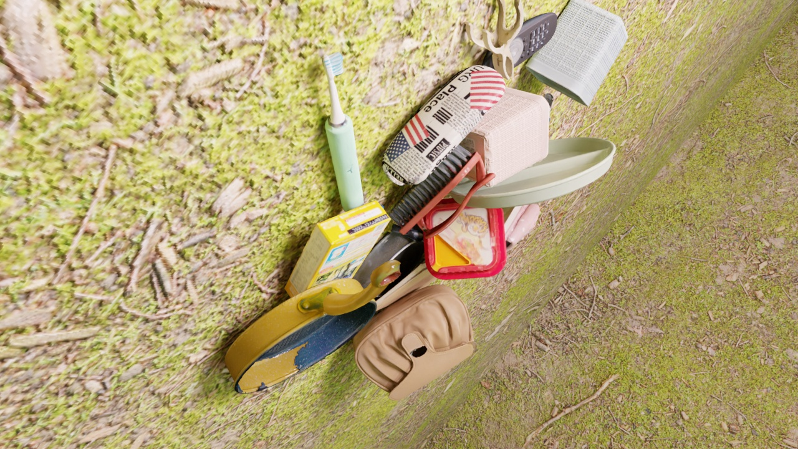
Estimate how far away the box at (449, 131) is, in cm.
64.6
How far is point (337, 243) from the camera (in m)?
0.646
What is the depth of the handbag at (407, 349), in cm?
95.2
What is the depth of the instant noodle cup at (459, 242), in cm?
84.7
